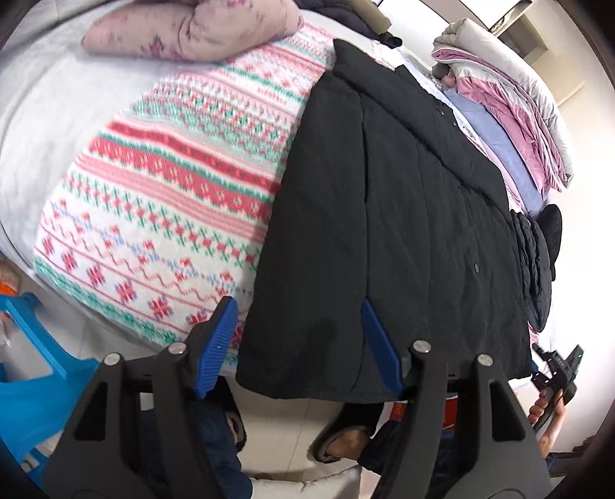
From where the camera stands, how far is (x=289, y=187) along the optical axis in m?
0.178

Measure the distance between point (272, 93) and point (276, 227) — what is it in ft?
0.601

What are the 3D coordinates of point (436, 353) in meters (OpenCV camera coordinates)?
(0.050, 0.040, 0.068)

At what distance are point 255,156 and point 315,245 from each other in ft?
0.313

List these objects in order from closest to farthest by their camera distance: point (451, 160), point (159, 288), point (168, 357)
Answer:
point (168, 357)
point (159, 288)
point (451, 160)

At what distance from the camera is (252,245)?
17.0cm

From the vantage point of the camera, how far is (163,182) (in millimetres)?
148

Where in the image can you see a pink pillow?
[200,27]

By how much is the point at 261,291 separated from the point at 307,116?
0.577 feet

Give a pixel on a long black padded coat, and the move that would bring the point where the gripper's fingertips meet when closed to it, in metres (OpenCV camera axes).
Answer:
(403, 215), offset (0.104, -0.063, 0.087)

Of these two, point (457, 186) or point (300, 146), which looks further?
point (457, 186)

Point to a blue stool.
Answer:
(37, 407)

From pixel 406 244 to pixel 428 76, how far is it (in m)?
0.986

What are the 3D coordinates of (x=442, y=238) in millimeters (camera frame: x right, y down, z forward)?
(171, -6, 243)

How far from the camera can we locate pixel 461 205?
0.316 meters

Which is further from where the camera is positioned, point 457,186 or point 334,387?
point 457,186

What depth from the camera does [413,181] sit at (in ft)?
0.848

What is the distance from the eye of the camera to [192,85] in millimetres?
185

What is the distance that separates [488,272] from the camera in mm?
287

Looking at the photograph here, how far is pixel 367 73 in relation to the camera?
302mm
